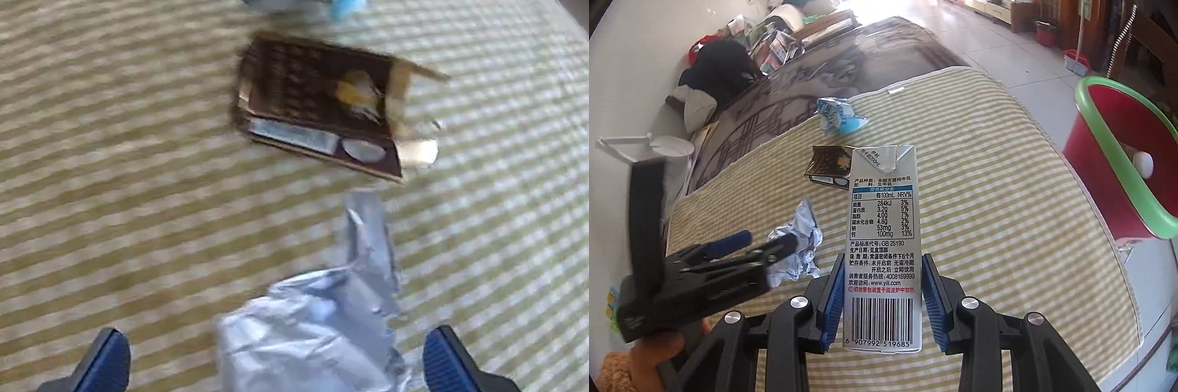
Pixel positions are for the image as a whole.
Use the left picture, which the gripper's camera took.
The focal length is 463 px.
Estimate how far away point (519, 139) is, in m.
0.221
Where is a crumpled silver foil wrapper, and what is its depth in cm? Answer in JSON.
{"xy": [319, 379], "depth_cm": 12.2}
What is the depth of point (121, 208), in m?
0.171
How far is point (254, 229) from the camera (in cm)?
17.7
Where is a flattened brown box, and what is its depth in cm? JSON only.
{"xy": [327, 110], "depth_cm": 18.9}
